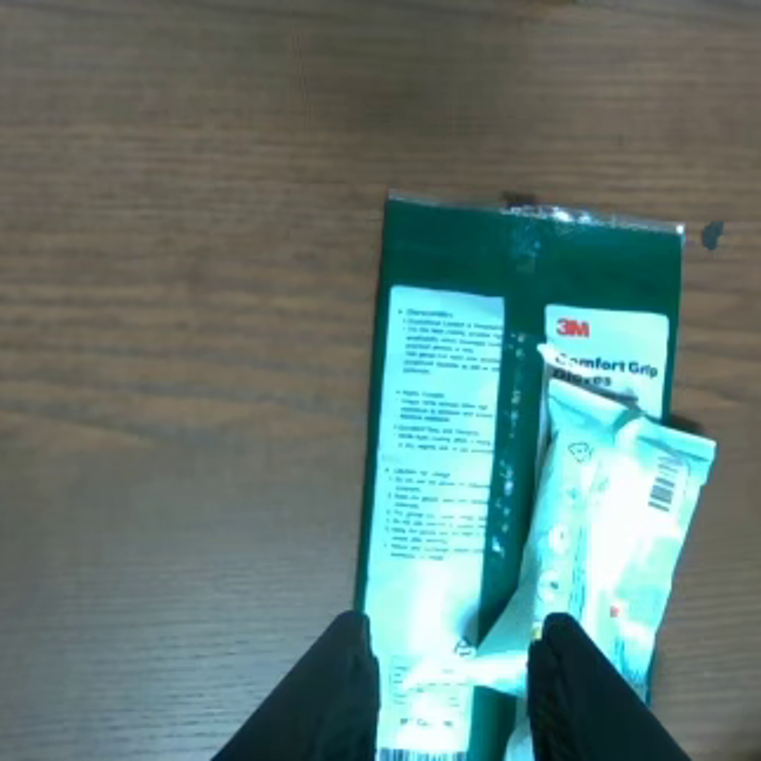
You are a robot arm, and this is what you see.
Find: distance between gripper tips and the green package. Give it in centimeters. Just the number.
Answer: 26.4
